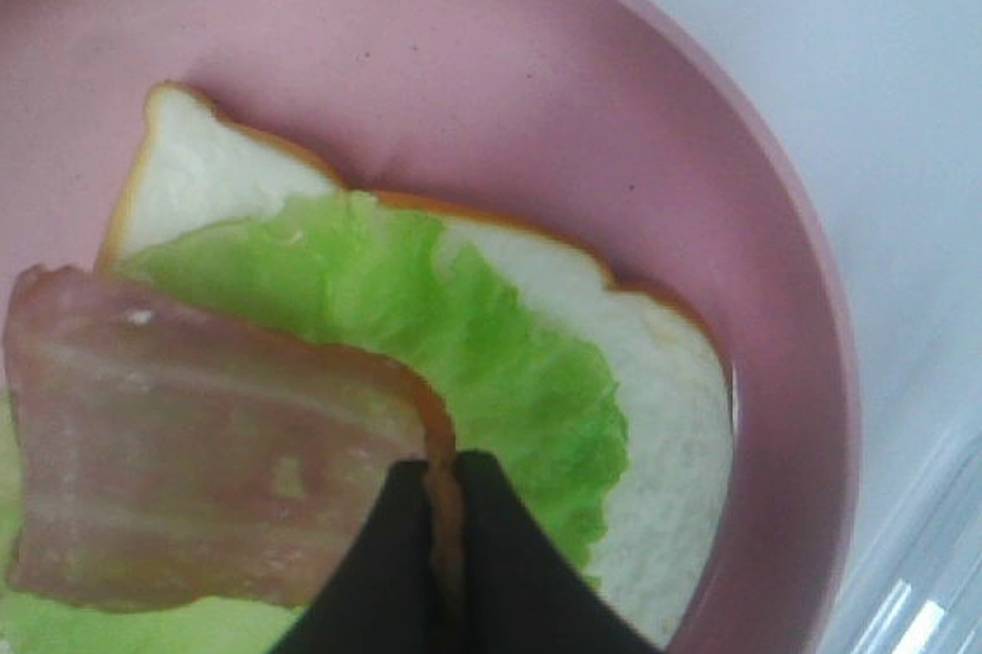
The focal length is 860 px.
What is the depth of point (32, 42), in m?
0.151
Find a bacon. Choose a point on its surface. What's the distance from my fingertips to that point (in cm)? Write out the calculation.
Where the fingertips would meet: pixel (429, 522), depth ~ 12.0 cm
Bacon: pixel (210, 452), depth ~ 13.5 cm
Forward = object depth - fingertip depth = 13.5 - 12.0 = 1.5 cm
Right of the fingertips ~ -3.4 cm
Down from the fingertips ~ -0.7 cm
Straight-line distance = sqrt(forward**2 + right**2 + down**2) = sqrt(1.5**2 + (-3.4)**2 + (-0.7)**2) = 3.8 cm
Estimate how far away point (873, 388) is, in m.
0.208
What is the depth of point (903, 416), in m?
0.211
